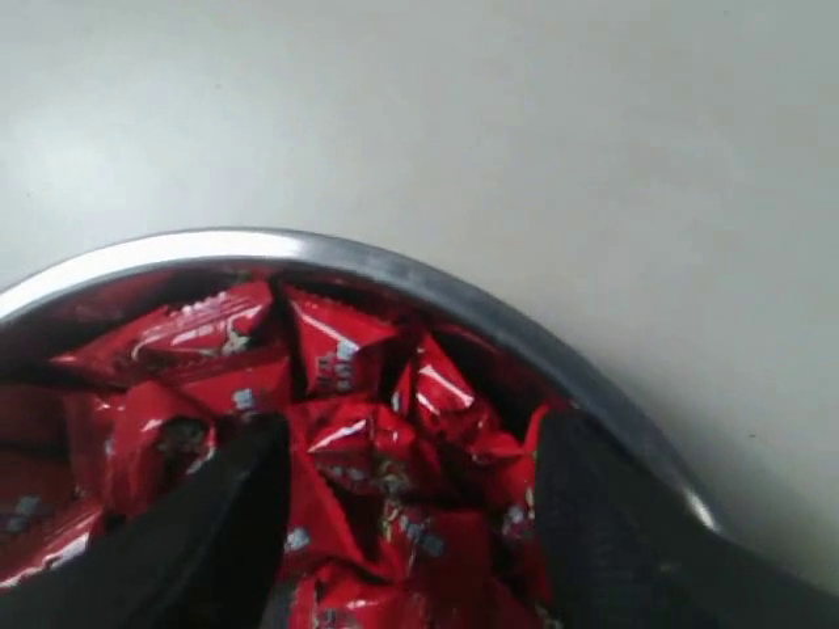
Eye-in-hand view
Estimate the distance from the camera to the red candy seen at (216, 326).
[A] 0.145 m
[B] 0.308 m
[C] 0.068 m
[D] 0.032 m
A
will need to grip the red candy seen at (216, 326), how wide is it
0.014 m.
